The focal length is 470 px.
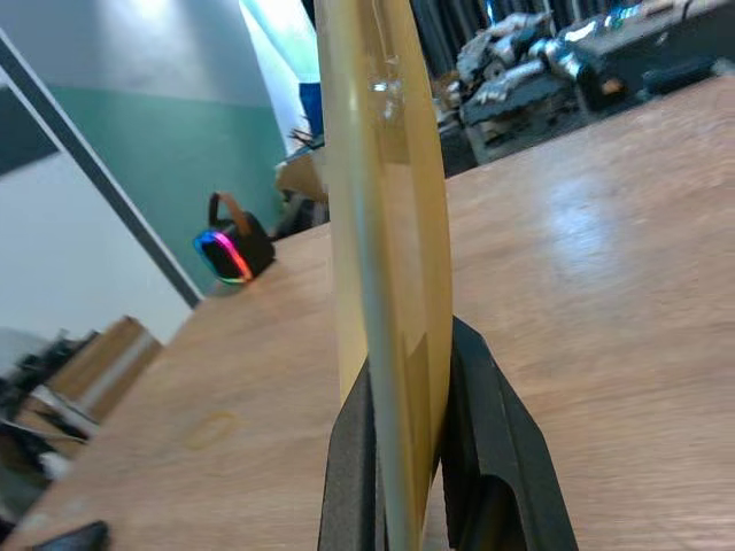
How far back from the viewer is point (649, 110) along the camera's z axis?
1.599ft

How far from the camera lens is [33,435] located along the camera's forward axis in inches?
34.18

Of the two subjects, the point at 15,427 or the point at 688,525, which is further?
the point at 15,427

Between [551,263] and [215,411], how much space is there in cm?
29.9

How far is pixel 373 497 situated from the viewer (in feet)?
0.210

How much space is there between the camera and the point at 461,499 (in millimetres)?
68

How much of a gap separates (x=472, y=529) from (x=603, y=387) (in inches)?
7.83

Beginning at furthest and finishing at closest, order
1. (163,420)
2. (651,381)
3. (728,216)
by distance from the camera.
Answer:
(163,420) > (728,216) > (651,381)

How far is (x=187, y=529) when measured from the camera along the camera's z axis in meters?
0.290

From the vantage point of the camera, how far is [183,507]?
1.017ft

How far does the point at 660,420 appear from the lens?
8.10 inches

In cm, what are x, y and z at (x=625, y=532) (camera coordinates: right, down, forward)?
(9.8, 10.1, 17.6)

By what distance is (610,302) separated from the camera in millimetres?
281

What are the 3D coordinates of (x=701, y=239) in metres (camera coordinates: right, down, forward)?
(0.210, -0.018, 0.291)

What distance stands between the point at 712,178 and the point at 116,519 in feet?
1.648

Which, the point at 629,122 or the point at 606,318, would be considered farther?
the point at 629,122

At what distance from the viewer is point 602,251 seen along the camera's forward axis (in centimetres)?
32.7

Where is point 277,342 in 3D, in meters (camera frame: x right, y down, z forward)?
(-0.087, 0.071, 0.446)

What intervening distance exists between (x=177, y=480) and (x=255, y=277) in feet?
1.130

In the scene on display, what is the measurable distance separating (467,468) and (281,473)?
25.5cm

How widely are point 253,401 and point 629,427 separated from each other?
273mm

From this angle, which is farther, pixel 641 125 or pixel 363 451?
pixel 641 125

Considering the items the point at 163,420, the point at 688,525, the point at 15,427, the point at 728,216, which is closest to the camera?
the point at 688,525
